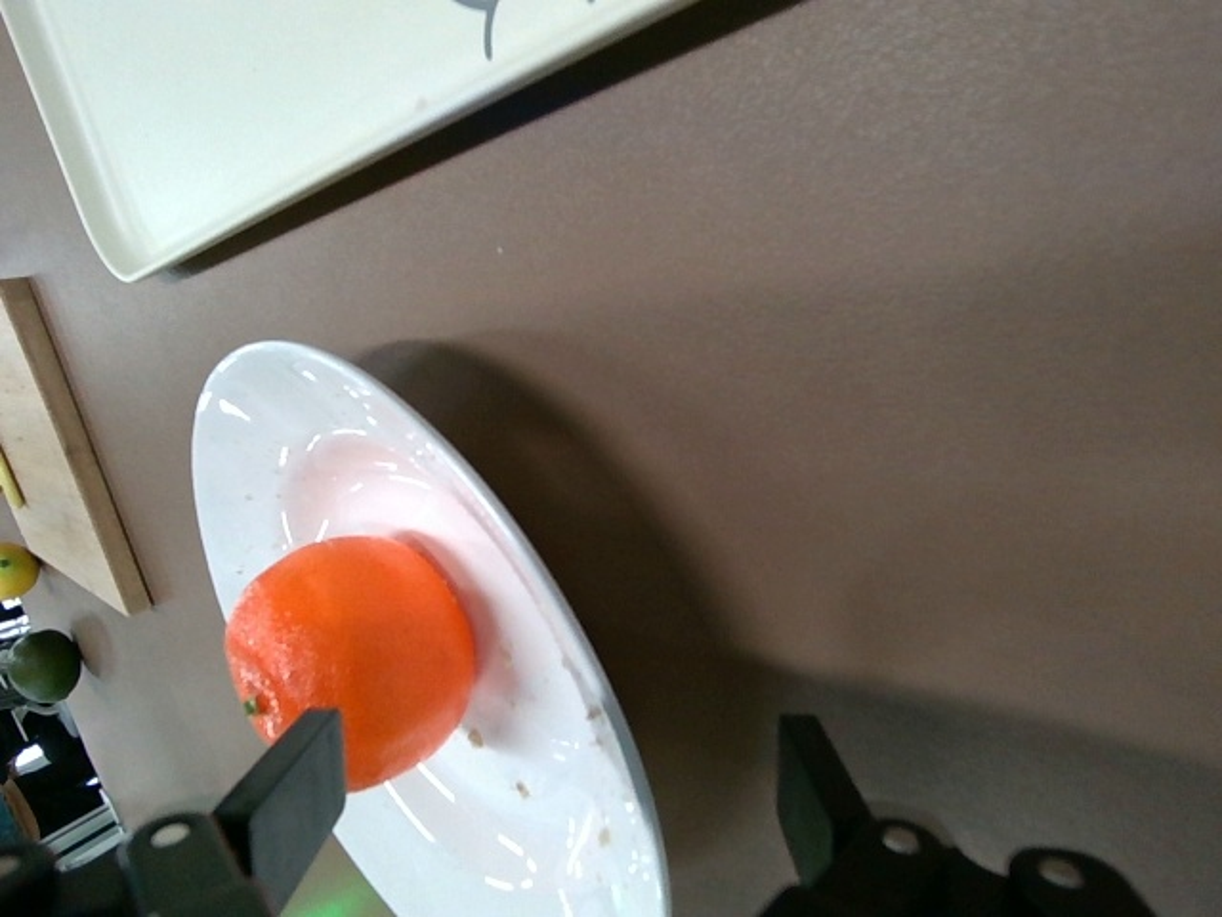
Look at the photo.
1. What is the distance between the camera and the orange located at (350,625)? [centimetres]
20
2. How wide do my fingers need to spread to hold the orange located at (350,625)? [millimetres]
64
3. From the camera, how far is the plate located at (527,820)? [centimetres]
24
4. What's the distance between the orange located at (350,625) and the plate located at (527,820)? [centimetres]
9
